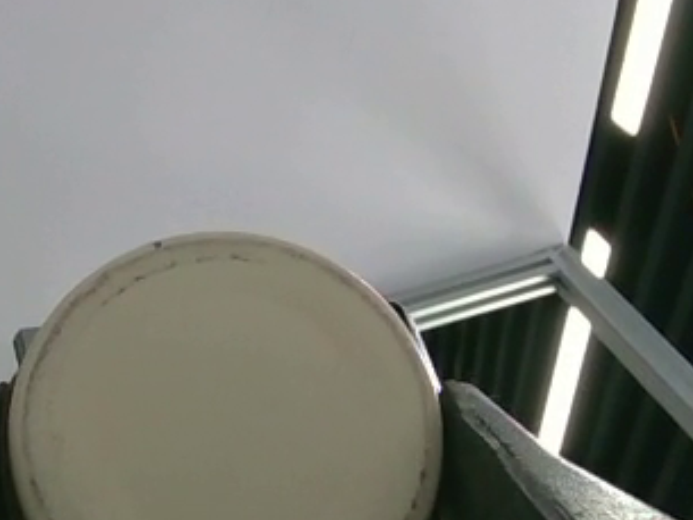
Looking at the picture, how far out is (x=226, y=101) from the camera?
67.7 centimetres

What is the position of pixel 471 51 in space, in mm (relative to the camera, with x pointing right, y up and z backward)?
(98, 168, -742)

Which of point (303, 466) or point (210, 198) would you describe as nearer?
point (303, 466)

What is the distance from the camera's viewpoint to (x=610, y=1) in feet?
2.51

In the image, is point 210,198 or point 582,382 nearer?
point 210,198

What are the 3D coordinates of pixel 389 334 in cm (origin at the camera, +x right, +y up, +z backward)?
(0.6, -1.1, -13.6)

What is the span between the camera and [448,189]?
2.712 ft

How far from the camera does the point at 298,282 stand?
13.7cm

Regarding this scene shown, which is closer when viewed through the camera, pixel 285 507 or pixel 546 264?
pixel 285 507

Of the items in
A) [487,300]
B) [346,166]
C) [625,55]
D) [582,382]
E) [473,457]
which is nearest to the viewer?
[473,457]

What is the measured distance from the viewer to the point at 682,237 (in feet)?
8.55

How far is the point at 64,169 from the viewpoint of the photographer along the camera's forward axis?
655 millimetres

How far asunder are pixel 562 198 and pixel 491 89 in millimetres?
170

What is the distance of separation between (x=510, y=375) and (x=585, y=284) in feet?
8.16

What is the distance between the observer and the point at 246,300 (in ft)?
0.44

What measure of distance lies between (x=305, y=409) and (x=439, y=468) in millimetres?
20

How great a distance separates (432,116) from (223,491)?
2.198 ft

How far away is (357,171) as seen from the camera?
77.1cm

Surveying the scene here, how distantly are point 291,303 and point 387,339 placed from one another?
0.01 meters

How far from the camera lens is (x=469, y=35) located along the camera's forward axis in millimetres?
731

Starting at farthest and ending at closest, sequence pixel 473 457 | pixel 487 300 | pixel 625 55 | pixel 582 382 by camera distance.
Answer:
pixel 582 382
pixel 625 55
pixel 487 300
pixel 473 457

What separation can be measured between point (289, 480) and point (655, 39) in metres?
2.54

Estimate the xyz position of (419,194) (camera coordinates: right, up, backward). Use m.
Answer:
(0.063, 0.058, -0.816)
